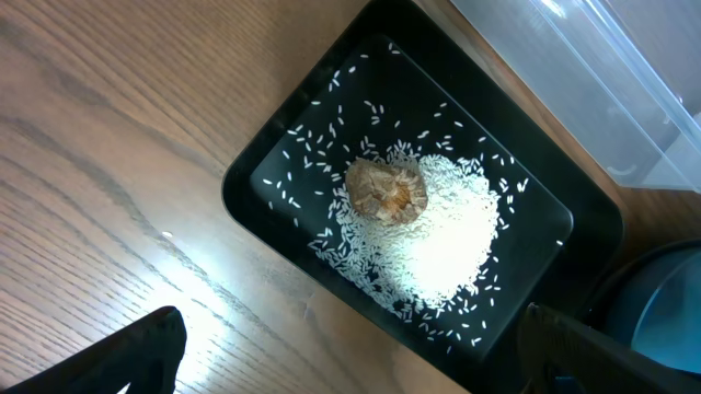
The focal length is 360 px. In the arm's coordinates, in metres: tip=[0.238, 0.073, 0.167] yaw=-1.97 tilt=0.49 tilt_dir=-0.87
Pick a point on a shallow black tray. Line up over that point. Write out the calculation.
Shallow black tray: pixel (274, 164)
Spot straight below the gripper: (296, 237)
Offset right in the picture ≈ -0.016 m
Offset up in the picture ≈ 0.053 m
Picture right, in the arm's axes = (cos(yaw), sin(yaw)) = (cos(-1.97), sin(-1.97)) = (-0.389, -0.921)
Picture up, in the arm's axes = (-sin(yaw), cos(yaw)) = (0.921, -0.389)
Move = offset right × picture right + offset up × picture up = -0.016 × (-0.389, -0.921) + 0.053 × (0.921, -0.389) = (0.055, -0.006) m
Goal = tip + move = (0.238, 0.073) + (0.055, -0.006) = (0.293, 0.067) m
Distance to move = √(0.055² + (-0.006)²) = 0.055 m
Already lined up (within 0.02 m)? 0.055 ≥ 0.02, so no
